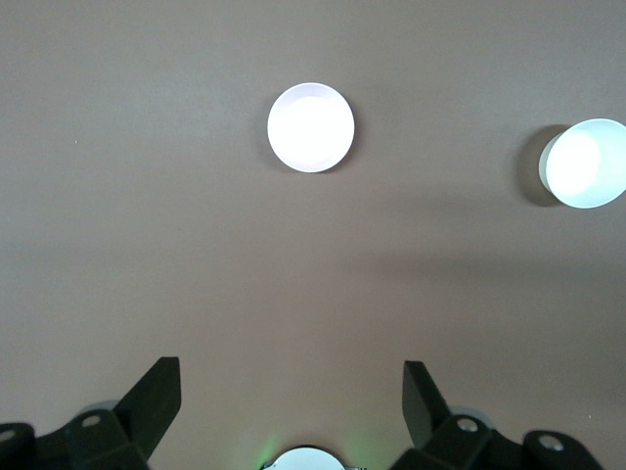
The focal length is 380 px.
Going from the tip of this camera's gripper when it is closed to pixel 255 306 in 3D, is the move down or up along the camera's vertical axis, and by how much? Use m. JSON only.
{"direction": "down", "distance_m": 0.050}

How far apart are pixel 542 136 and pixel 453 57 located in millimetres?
173

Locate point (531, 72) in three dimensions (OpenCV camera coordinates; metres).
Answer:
(0.303, -0.234, 0.528)

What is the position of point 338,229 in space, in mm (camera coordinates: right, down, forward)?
(36, -15, 594)

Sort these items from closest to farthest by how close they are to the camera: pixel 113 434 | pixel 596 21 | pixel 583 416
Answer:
pixel 113 434
pixel 596 21
pixel 583 416

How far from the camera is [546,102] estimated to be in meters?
0.535

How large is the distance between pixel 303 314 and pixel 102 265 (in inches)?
13.72

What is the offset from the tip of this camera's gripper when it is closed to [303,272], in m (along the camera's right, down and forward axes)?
(-0.010, -0.008, 0.449)

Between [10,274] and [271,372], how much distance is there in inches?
18.93

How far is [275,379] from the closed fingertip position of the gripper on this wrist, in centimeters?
52.9

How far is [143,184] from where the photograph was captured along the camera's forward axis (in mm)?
599

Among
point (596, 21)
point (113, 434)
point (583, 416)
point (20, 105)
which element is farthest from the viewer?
point (583, 416)

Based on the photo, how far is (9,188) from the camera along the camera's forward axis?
61.4cm

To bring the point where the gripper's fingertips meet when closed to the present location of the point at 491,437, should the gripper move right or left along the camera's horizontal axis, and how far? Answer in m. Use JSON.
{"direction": "right", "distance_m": 0.058}

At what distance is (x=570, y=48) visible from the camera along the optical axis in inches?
20.40

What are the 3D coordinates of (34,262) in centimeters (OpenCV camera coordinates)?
(-47.9, 4.0, 64.0)

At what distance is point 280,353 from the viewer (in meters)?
0.647

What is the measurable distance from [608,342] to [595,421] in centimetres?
14.5

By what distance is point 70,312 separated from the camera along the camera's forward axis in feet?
2.154

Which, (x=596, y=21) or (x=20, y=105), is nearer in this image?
(x=596, y=21)

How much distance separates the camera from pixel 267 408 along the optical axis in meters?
0.672

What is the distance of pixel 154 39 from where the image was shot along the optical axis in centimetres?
55.1

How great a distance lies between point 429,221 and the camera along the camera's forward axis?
1.910 feet

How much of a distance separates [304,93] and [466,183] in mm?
272

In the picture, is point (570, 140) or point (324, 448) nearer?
point (570, 140)

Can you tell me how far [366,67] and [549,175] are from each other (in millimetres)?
297

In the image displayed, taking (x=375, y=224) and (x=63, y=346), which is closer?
(x=375, y=224)
